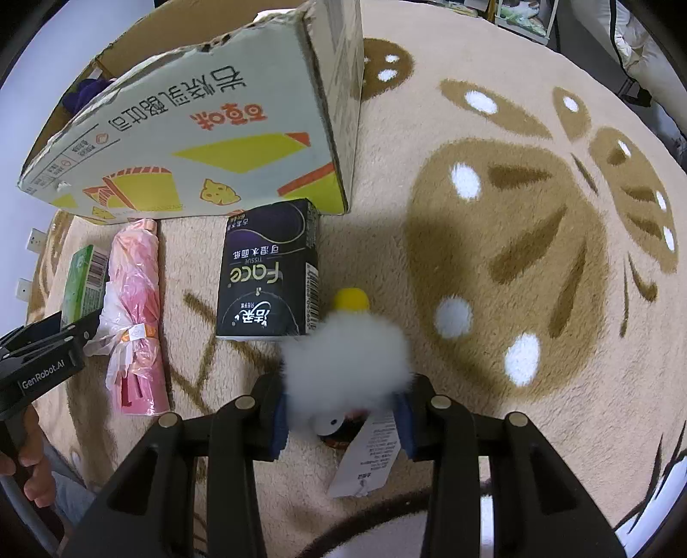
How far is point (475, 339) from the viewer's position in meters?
0.118

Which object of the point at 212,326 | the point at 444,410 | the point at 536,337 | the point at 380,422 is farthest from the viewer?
the point at 212,326

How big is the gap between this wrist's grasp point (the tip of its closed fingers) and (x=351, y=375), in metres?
0.040

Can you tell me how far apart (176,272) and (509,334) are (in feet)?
0.650

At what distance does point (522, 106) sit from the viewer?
0.139 meters

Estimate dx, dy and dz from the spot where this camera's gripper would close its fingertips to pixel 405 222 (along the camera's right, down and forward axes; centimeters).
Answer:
(3.1, -6.9, 0.3)

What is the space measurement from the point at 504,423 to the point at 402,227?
0.102 m

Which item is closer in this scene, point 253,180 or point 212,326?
point 253,180

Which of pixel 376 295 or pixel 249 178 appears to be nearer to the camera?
pixel 249 178

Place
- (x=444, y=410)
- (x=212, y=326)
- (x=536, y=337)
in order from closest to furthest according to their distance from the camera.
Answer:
1. (x=444, y=410)
2. (x=536, y=337)
3. (x=212, y=326)

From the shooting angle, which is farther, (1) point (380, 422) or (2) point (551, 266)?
(2) point (551, 266)

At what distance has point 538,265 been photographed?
118 millimetres

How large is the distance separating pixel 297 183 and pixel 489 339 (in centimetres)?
11.7

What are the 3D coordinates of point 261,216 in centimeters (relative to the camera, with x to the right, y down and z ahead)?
(-3.9, -3.3, 12.0)

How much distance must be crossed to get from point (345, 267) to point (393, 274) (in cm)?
2.4

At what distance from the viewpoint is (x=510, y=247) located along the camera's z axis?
0.122 m

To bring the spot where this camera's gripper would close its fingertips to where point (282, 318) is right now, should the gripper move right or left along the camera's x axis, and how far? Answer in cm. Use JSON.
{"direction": "left", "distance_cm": 2.6}

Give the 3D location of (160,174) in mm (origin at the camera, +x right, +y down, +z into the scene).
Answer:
(-84, -51, 93)

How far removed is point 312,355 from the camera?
0.300 feet

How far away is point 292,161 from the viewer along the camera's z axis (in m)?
0.091

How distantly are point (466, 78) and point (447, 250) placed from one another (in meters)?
0.159

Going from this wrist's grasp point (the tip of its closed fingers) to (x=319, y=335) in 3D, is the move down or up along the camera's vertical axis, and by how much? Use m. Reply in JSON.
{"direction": "up", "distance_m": 0.018}

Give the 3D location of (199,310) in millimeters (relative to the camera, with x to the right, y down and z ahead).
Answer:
(-85, 15, 140)

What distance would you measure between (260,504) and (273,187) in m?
0.175

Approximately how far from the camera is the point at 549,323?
0.370ft

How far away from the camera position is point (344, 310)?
0.105 meters

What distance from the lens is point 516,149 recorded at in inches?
5.18
